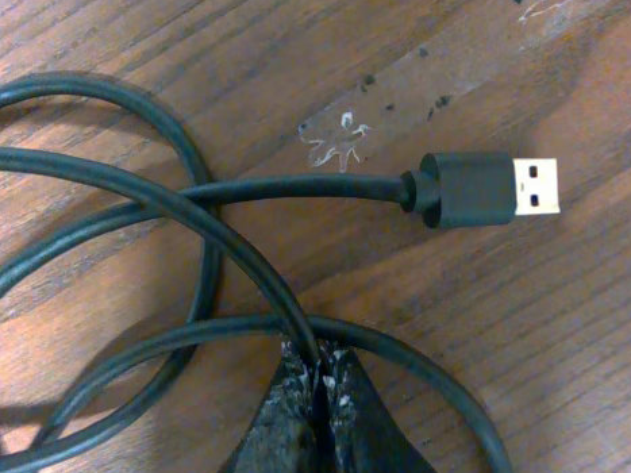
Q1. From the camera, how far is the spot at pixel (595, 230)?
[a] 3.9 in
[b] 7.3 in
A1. a

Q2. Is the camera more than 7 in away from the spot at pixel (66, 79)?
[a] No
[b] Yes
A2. a

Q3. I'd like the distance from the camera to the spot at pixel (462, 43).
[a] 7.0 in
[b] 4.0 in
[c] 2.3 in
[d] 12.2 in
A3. b

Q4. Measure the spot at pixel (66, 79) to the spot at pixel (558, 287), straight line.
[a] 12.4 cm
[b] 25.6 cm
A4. a

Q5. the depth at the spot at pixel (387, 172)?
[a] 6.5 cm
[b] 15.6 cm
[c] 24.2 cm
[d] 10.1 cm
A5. d

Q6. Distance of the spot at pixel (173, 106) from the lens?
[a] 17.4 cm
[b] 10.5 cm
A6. b

